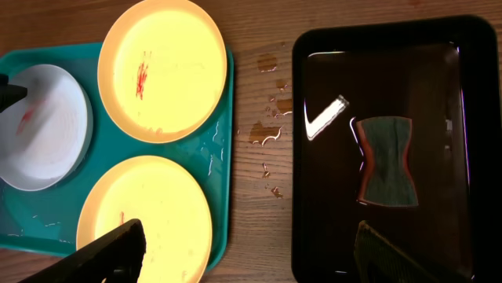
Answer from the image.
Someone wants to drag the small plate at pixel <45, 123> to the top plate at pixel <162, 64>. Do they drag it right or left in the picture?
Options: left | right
right
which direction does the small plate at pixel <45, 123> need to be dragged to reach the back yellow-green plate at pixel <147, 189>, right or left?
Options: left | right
right
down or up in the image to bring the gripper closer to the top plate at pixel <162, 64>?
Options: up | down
up
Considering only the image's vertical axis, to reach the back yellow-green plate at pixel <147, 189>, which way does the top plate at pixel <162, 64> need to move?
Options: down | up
down
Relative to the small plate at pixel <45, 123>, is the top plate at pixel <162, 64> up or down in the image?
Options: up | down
up
